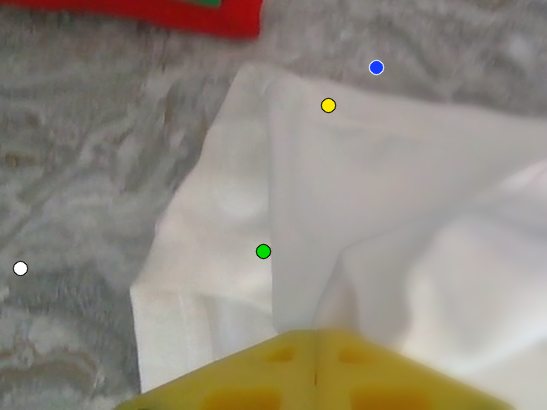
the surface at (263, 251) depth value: 0.255 m
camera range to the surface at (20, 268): 0.255 m
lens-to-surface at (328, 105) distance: 0.272 m
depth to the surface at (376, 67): 0.281 m
